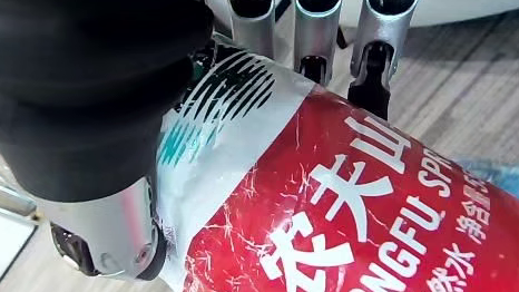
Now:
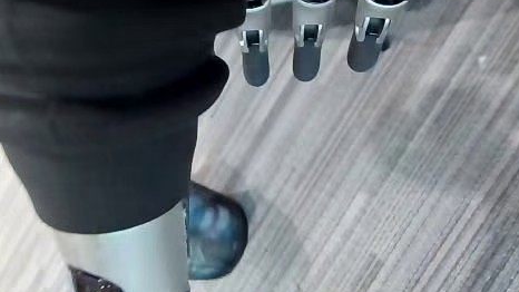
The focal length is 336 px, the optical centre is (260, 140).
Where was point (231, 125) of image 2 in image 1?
hidden
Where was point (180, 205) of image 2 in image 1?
on the gripper
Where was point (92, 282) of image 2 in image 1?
on the gripper
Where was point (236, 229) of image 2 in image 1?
out of view
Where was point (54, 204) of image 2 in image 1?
on the gripper
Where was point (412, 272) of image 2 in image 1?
out of view
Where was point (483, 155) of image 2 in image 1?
out of view
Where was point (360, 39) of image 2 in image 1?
on the gripper
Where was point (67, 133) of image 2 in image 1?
on the gripper
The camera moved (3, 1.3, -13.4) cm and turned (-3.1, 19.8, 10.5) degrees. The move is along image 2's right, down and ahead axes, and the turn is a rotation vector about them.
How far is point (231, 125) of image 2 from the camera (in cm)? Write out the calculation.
Match in image 1: hidden, so can't triangulate
Depth ≈ 75.3 cm
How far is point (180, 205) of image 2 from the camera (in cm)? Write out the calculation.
Match in image 1: it moves with the camera, so can't triangulate
Depth ≈ 7.0 cm
